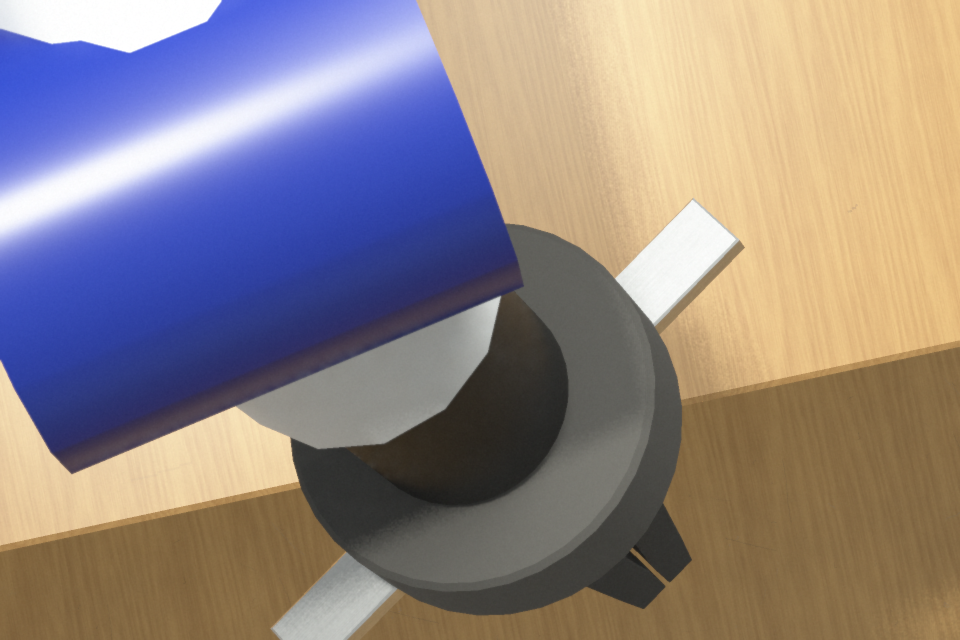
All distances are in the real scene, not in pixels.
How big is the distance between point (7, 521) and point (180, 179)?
488mm

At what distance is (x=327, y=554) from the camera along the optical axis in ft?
5.675

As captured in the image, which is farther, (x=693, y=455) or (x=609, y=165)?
(x=693, y=455)

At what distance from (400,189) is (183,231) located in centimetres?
3.5

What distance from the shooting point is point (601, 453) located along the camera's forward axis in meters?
0.645

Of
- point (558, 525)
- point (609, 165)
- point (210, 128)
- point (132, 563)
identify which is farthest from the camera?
point (132, 563)

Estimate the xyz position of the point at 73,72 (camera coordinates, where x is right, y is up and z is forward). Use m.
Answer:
(-0.065, 0.039, 0.502)

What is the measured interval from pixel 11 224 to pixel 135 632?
1250mm

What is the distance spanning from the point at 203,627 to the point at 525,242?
1090mm

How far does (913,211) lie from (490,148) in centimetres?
13.2

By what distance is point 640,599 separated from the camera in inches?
30.87

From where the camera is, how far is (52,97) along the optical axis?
0.501m

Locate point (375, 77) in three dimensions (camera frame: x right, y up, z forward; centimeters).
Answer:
(-1.6, 3.8, 49.8)

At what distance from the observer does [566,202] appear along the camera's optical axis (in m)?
0.974

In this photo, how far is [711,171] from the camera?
0.975 meters

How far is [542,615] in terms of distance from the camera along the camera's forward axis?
5.674 ft

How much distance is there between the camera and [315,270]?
50.4 cm

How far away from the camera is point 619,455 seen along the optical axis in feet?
2.112

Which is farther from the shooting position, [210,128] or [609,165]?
[609,165]

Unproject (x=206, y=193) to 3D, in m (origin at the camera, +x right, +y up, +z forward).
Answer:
(-0.043, 0.020, 0.496)

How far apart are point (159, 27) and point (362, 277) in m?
0.051

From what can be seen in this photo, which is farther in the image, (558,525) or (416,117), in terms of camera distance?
(558,525)

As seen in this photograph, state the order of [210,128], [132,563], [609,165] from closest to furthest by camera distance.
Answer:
[210,128], [609,165], [132,563]
